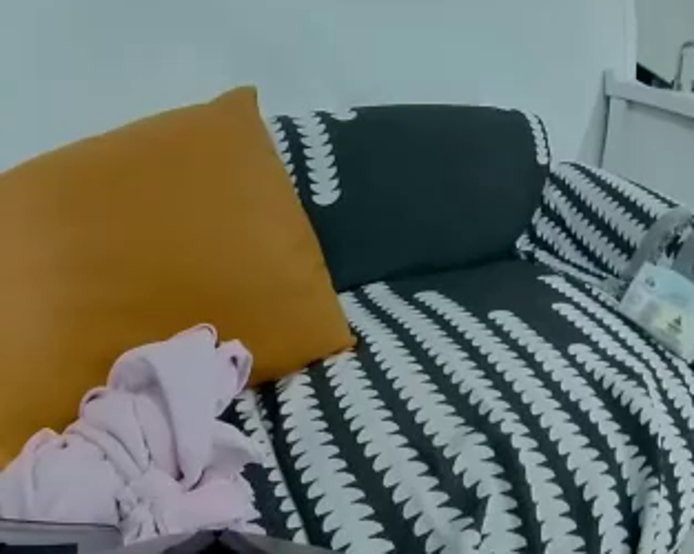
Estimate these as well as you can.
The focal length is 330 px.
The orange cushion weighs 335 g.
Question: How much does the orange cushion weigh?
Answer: The orange cushion weighs 335 g.

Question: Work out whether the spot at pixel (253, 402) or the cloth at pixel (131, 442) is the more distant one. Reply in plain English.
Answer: The spot at pixel (253, 402) sits farther back.

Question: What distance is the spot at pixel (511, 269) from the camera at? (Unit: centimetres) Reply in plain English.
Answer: That's 68.8 centimetres.

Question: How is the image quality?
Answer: The image is a bit soft and grainy, with cool, muted lighting.

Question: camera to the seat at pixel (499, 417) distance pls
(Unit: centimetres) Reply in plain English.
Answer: Around 32.8 centimetres.

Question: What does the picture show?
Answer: A sofa with a dark and white patterned cover holds a mustard-orange cushion and a crumpled pale pink cloth.

